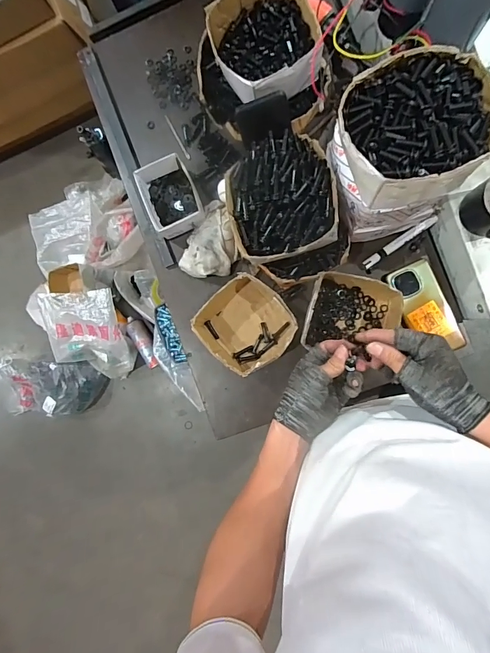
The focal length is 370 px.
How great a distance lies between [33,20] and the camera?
3.174ft

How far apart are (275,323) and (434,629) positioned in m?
0.497

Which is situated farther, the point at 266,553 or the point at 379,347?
the point at 379,347

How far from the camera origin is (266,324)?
2.219 ft

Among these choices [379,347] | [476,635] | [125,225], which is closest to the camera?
[476,635]

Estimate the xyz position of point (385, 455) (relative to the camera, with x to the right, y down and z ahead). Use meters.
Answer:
(0.143, 0.132, 0.374)

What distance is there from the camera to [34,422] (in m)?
1.438

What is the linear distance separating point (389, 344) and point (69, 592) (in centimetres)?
167.0

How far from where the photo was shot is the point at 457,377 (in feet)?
1.299

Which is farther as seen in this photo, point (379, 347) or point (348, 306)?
point (348, 306)

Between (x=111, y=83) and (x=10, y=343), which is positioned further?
(x=10, y=343)

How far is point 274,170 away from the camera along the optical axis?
0.509m

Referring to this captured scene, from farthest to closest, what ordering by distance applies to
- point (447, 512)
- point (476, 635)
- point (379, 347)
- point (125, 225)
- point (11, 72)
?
1. point (11, 72)
2. point (125, 225)
3. point (379, 347)
4. point (447, 512)
5. point (476, 635)

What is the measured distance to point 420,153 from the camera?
400 millimetres

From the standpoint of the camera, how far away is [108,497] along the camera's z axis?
58.62 inches

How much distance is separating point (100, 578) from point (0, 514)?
1.636ft

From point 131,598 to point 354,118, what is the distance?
1642 millimetres

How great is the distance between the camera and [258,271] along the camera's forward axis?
67.4cm

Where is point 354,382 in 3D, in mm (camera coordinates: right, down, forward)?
(136, 69, 456)

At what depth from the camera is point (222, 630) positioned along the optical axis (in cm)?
29.7

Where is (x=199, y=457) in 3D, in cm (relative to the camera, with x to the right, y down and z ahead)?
(-16.7, 47.8, 134.0)

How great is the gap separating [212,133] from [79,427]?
1264 millimetres

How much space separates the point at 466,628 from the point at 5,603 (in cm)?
188.1
